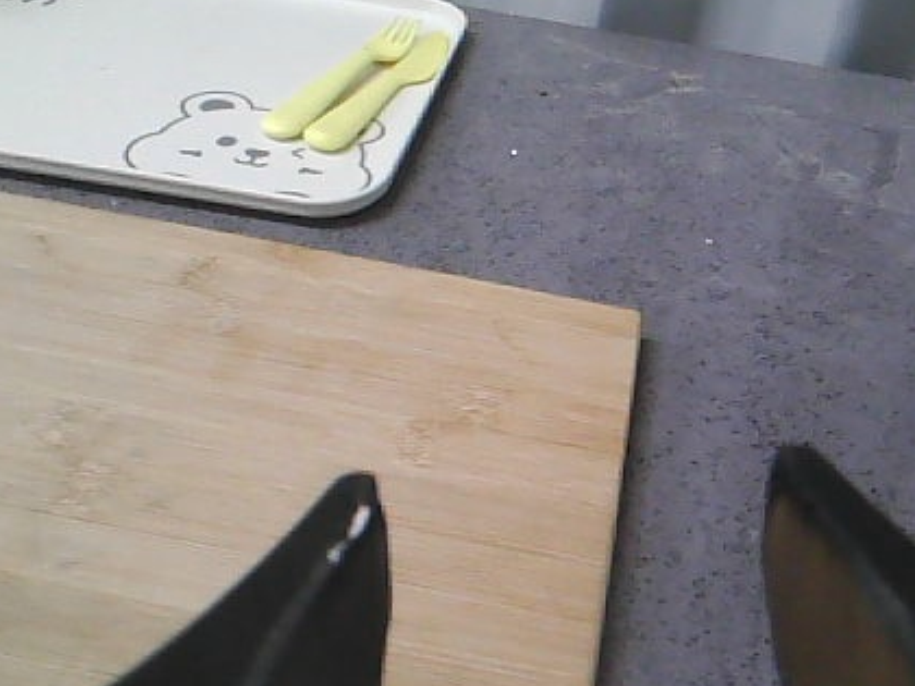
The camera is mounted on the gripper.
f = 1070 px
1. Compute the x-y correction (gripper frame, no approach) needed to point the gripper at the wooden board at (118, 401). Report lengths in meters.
0.151 m left, 0.101 m down.
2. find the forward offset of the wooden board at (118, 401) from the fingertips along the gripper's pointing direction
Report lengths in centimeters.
21.5 cm.
